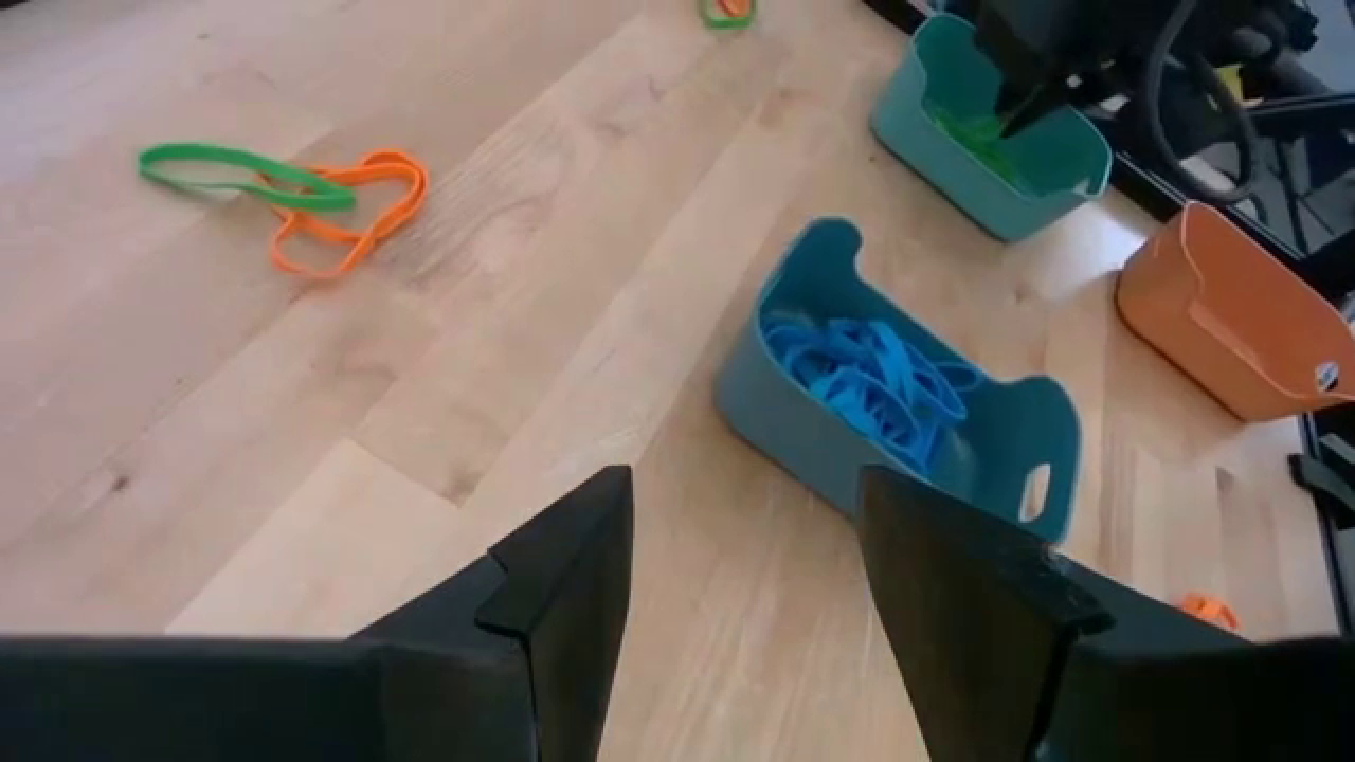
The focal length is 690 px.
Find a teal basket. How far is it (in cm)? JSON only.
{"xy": [1051, 159], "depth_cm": 49.3}
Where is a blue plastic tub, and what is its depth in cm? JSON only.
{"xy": [1019, 434], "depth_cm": 32.6}
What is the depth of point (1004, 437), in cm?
33.2
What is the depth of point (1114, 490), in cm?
39.0
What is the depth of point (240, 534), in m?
0.211
